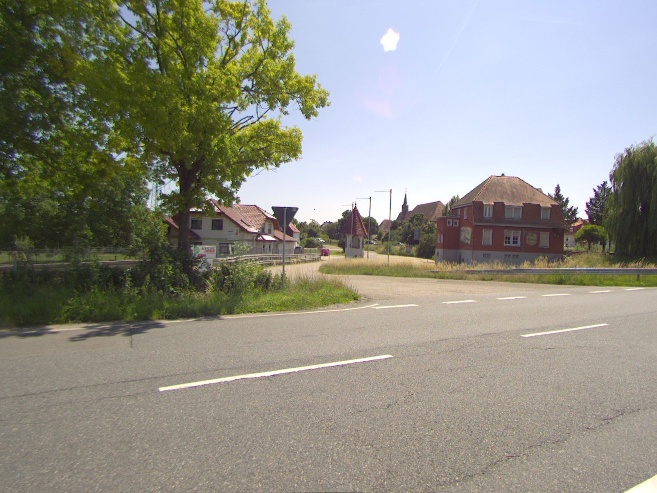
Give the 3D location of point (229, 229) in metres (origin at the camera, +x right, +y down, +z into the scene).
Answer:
(-12.29, -1.96, 50.25)

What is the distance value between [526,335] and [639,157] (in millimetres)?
49604

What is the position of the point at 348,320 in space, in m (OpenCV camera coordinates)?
(0.39, 1.41, 8.04)

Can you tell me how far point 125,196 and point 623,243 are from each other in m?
55.4

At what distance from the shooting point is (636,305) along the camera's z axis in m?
11.0

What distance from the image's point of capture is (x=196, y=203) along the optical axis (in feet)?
46.8

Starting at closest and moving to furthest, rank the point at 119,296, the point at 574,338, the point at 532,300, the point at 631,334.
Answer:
the point at 574,338, the point at 631,334, the point at 119,296, the point at 532,300

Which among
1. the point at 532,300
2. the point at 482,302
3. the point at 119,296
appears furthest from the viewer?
the point at 532,300

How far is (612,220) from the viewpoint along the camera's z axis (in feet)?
161

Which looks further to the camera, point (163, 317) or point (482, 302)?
point (482, 302)

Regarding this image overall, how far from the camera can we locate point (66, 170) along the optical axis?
50.4 feet

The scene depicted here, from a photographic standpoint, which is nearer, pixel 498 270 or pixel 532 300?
pixel 532 300

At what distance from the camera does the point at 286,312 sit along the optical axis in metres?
8.97

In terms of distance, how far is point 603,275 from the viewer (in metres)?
20.1

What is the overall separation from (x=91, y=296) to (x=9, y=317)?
135cm

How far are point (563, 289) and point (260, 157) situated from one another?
12663 millimetres

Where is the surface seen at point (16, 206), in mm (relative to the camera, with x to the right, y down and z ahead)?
(-23817, -2905, 31216)

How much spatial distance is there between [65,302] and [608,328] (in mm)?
10544

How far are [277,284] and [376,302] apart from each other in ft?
12.6

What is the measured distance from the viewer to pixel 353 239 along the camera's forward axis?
44.6 meters

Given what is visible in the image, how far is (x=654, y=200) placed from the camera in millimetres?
43661

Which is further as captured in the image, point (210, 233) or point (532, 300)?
point (210, 233)

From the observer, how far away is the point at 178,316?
8183 millimetres
